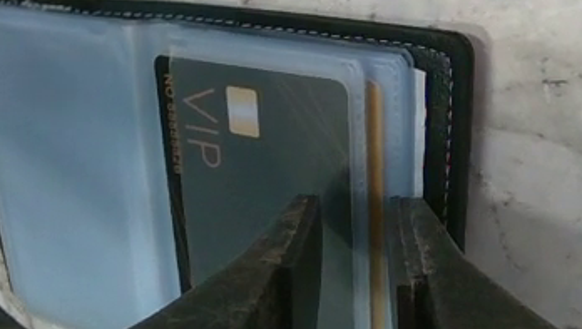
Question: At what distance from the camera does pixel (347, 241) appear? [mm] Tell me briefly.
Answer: About 159 millimetres from the camera.

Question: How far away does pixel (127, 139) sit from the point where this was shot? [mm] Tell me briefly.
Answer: Around 187 millimetres.

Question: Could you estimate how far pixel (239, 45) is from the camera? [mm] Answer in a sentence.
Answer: I'd estimate 157 millimetres.

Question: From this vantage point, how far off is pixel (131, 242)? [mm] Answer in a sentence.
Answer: The depth is 201 millimetres.

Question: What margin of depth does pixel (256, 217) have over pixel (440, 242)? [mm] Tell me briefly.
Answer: Estimated 59 millimetres.

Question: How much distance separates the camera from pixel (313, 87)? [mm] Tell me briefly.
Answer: Roughly 150 millimetres from the viewpoint.

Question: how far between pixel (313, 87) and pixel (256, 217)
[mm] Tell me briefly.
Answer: Around 38 millimetres.

